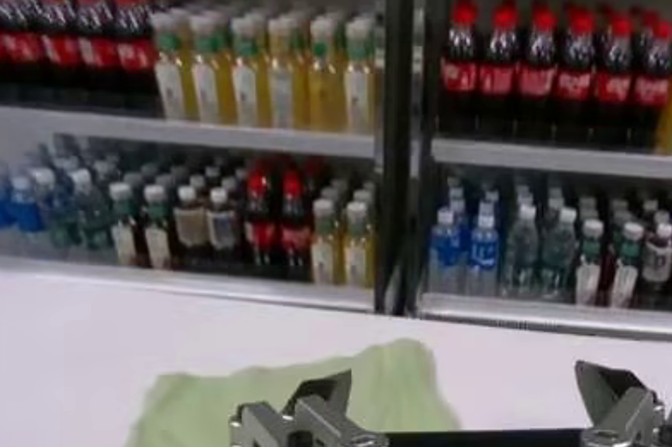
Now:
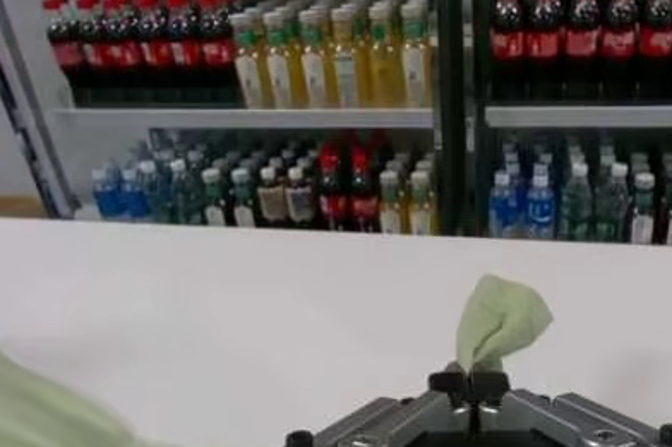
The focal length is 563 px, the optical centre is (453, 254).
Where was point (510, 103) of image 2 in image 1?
[457, 138]
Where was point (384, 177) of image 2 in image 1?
[318, 206]
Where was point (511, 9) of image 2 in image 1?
[465, 39]
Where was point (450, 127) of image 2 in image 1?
[392, 160]
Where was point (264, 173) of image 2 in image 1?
[183, 193]
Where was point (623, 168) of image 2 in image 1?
[571, 214]
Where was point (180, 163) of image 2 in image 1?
[85, 174]
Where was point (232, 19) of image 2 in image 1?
[153, 19]
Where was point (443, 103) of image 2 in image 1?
[386, 130]
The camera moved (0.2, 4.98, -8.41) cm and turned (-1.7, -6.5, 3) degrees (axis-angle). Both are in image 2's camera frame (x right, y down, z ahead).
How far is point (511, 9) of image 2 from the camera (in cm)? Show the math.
In image 1: (465, 39)
Lens distortion: small
Without the rotation = (465, 39) rotated by (1.7, 6.5, -3) degrees = (518, 16)
Parallax in x = 518 - 511 = 7 px, too small to triangulate
Depth ~ 108.2 cm
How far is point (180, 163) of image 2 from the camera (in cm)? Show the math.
In image 1: (85, 174)
Lens distortion: small
Without the rotation = (85, 174) rotated by (1.7, 6.5, -3) degrees = (165, 179)
Parallax in y = 179 - 163 = 16 px
Pixels from centre = 179 - 254 = -75 px
Depth = (focal length * move down - pixels from centre * move ahead) / parallax = (563 * 4.98 - (-75) * (-8.41)) / 16 = (2803.74 - 630.75) / 16 = 2172.99 / 16 = 135.8 cm
